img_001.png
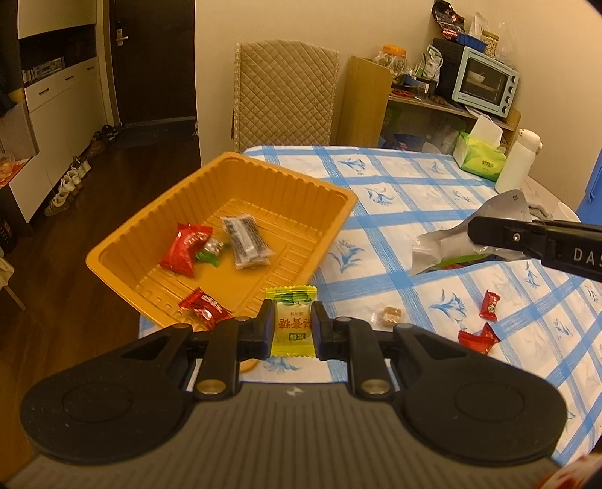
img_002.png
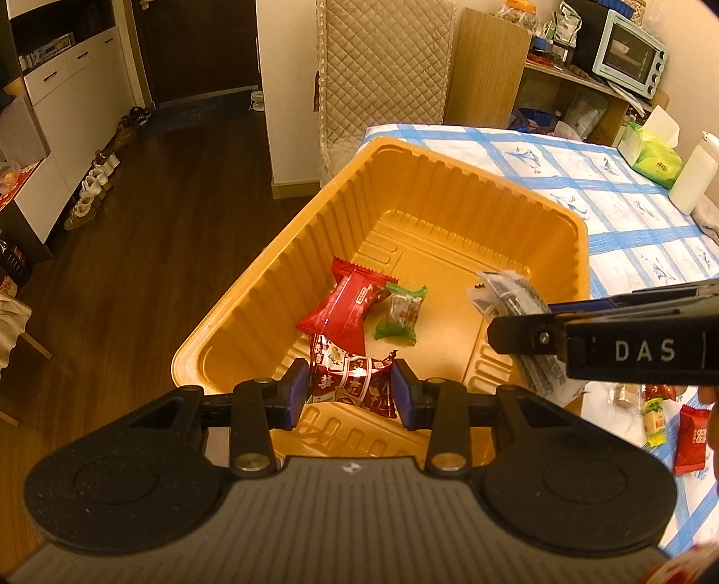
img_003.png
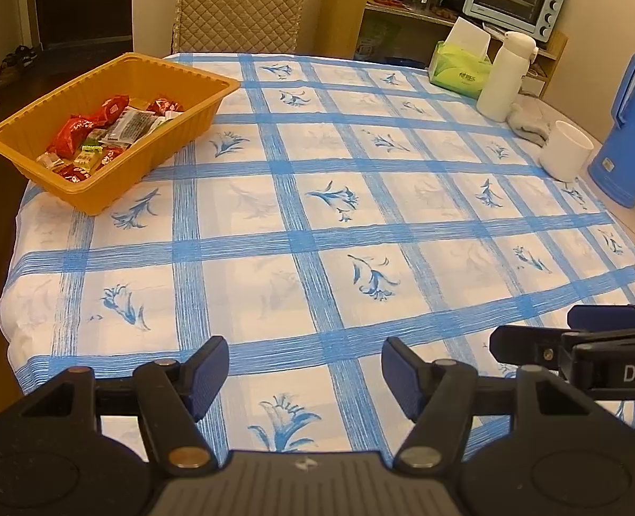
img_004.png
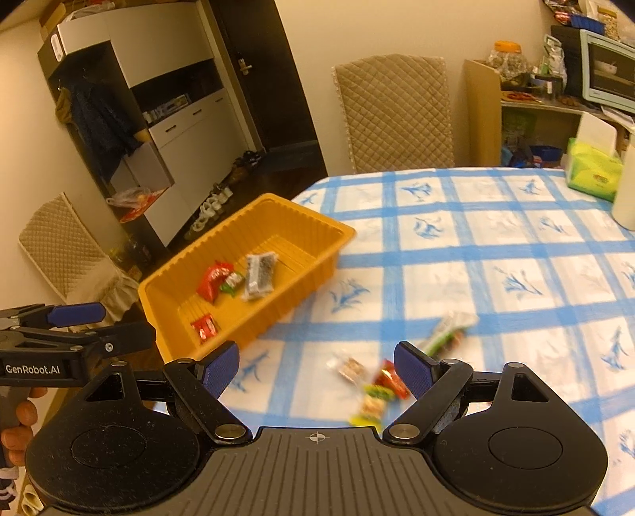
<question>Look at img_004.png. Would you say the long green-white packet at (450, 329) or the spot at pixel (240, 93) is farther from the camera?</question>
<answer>The spot at pixel (240, 93).</answer>
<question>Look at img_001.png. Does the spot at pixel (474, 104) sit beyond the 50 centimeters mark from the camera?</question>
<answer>Yes.</answer>
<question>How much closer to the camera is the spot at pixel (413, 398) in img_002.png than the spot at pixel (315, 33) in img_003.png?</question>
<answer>130 centimeters.</answer>
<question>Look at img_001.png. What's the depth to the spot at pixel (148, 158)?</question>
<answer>203 centimeters.</answer>
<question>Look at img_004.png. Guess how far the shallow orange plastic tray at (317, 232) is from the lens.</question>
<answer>41 centimeters.</answer>
